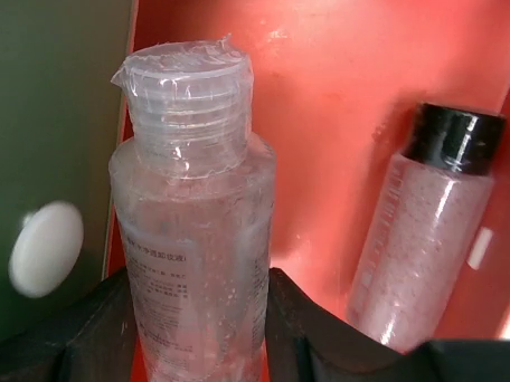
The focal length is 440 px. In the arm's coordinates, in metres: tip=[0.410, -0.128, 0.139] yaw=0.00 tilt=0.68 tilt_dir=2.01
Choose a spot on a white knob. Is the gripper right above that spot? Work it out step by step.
White knob: at (45, 247)
Spot straight below the gripper: (200, 275)
Error right in the picture ≈ -0.016 m
Error up in the picture ≈ 0.026 m
Picture right, in the arm's axes = (cos(yaw), sin(yaw)) = (cos(0.00), sin(0.00)) = (1.000, 0.000)
Picture up, in the arm's axes = (-sin(yaw), cos(yaw)) = (0.000, 1.000)
Move = error right × picture right + error up × picture up = -0.016 × (1.000, 0.000) + 0.026 × (0.000, 1.000) = (-0.016, 0.026) m
Goal = tip + move = (0.410, -0.128) + (-0.016, 0.026) = (0.394, -0.102) m
Distance to move = √((-0.016)² + 0.026²) = 0.031 m
Lined up (within 0.02 m)? 0.031 ≥ 0.02, so no
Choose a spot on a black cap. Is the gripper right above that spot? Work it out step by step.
Black cap: at (454, 140)
Spot straight below the gripper: (200, 275)
Error right in the picture ≈ 0.077 m
Error up in the picture ≈ 0.045 m
Picture right, in the arm's axes = (cos(yaw), sin(yaw)) = (cos(0.00), sin(0.00)) = (1.000, 0.000)
Picture up, in the arm's axes = (-sin(yaw), cos(yaw)) = (0.000, 1.000)
Move = error right × picture right + error up × picture up = 0.077 × (1.000, 0.000) + 0.045 × (0.000, 1.000) = (0.077, 0.045) m
Goal = tip + move = (0.410, -0.128) + (0.077, 0.045) = (0.487, -0.083) m
Distance to move = √(0.077² + 0.045²) = 0.089 m
Lined up (within 0.02 m)? 0.089 ≥ 0.02, so no
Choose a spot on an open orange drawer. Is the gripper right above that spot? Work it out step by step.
Open orange drawer: at (327, 55)
Spot straight below the gripper: (200, 275)
Error right in the picture ≈ 0.032 m
Error up in the picture ≈ 0.075 m
Picture right, in the arm's axes = (cos(yaw), sin(yaw)) = (cos(0.00), sin(0.00)) = (1.000, 0.000)
Picture up, in the arm's axes = (-sin(yaw), cos(yaw)) = (0.000, 1.000)
Move = error right × picture right + error up × picture up = 0.032 × (1.000, 0.000) + 0.075 × (0.000, 1.000) = (0.032, 0.075) m
Goal = tip + move = (0.410, -0.128) + (0.032, 0.075) = (0.442, -0.053) m
Distance to move = √(0.032² + 0.075²) = 0.082 m
Lined up (within 0.02 m)? 0.082 ≥ 0.02, so no
